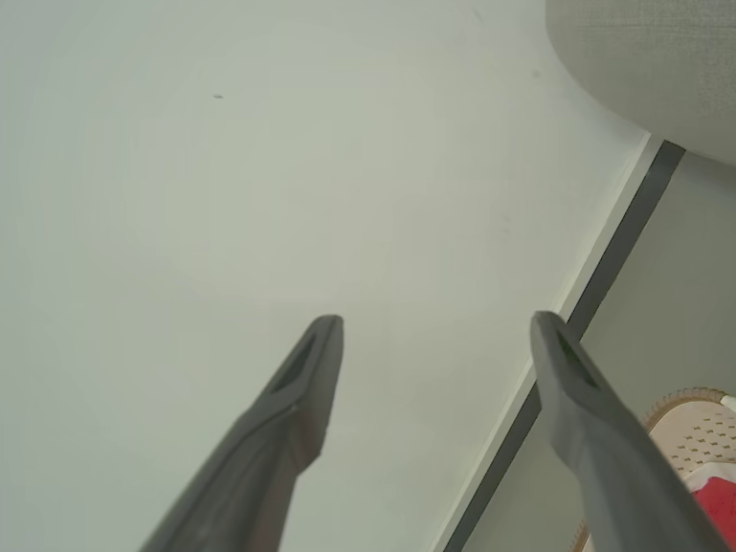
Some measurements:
Prompt: What distance separates the spot at pixel x=651, y=9 from the camera (centimeters)?
Response: I'd say 27.5 cm.

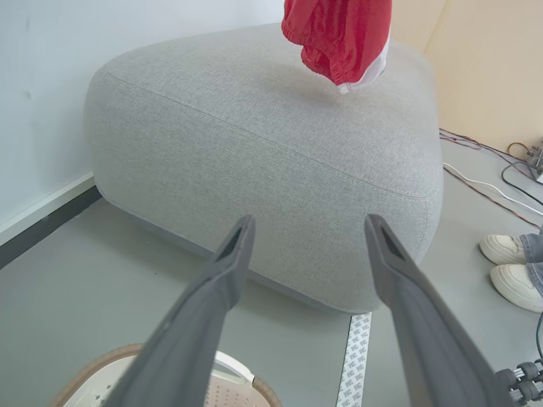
Prompt: What distance separates the spot at pixel x=103, y=174 from the camera (centimeters)?
Response: I'd say 50.0 cm.

